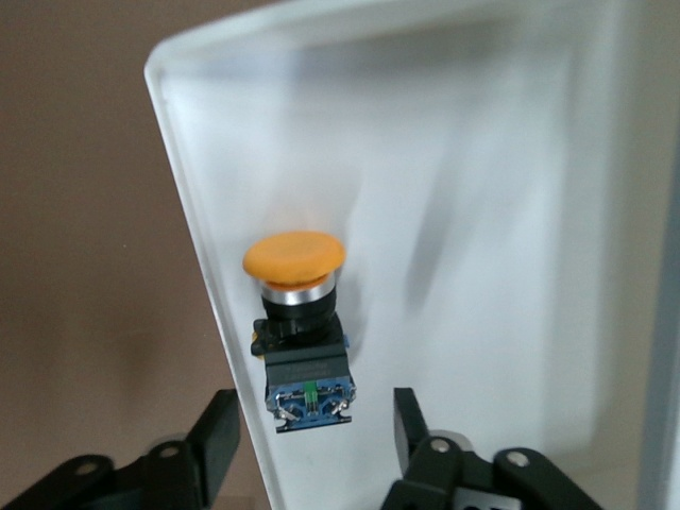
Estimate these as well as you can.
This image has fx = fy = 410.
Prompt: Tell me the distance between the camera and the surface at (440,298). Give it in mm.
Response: 271mm

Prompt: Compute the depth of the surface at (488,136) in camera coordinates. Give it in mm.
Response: 249mm

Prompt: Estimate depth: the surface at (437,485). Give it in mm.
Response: 94mm

